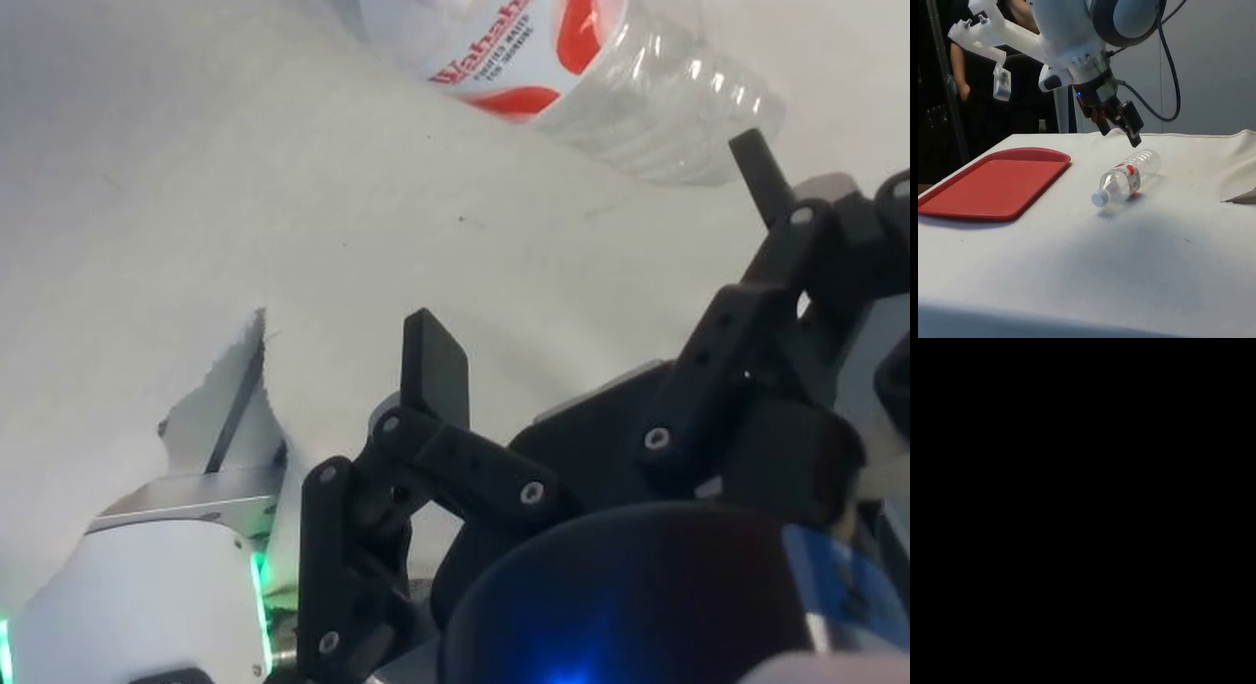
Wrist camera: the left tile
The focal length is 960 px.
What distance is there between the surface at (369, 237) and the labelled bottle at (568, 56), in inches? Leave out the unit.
6.6
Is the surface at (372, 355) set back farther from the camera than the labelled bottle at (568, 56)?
yes
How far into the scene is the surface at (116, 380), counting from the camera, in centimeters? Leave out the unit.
46.5
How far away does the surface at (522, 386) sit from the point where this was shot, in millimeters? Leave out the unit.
608
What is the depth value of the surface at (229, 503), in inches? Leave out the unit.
22.8
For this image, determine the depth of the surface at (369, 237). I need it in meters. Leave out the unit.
0.434
